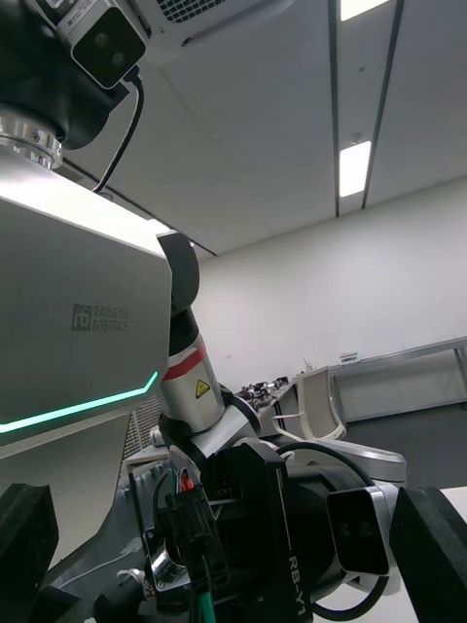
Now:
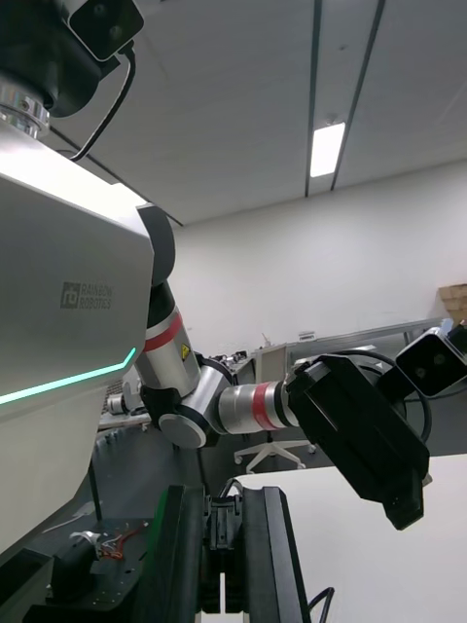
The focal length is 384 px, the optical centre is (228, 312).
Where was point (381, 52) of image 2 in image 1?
[402, 67]
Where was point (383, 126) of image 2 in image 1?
[411, 139]
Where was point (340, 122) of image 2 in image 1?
[365, 140]
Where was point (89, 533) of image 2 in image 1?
[136, 571]
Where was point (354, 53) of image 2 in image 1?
[374, 72]
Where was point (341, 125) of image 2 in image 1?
[367, 143]
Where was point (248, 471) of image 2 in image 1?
hidden
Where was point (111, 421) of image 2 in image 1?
[154, 454]
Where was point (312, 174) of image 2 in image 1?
[342, 194]
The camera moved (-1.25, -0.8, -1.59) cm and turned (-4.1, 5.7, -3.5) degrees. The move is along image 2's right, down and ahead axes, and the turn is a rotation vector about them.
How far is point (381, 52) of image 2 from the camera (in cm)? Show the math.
Same point in image 1: (402, 67)
Lens distortion: too large to triangulate
Depth ≈ 266.8 cm
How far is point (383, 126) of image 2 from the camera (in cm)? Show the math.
Same point in image 1: (411, 139)
Lens distortion: small
Corrected for the turn = (411, 139) rotated by (4.1, -5.7, 3.5) degrees = (382, 124)
Parallax in y = 124 − 126 = -2 px, too small to triangulate
Depth ≈ 369.6 cm
